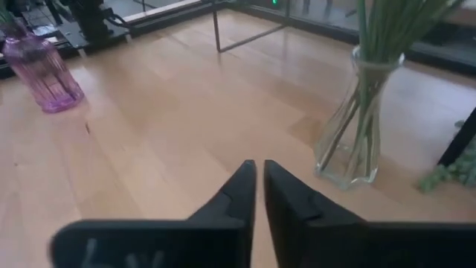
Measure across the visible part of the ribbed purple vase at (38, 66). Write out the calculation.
Actual span ≈ 5.9 cm
Opposite edges: (21, 79), (57, 53)
Span in pixels = √((57 − 21)² + (79 − 53)²) = 44 px
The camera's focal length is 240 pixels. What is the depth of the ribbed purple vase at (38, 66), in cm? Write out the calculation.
Depth = focal length × actual span ÷ span in pixels = 240 × 5.9 ÷ 44 = 32.2 cm
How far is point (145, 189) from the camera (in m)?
0.257
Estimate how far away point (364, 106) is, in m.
0.194
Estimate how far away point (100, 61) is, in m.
0.508
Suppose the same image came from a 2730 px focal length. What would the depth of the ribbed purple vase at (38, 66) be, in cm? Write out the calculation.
Depth = focal length × actual span ÷ span in pixels = 2730 × 5.9 ÷ 44 = 366.1 cm
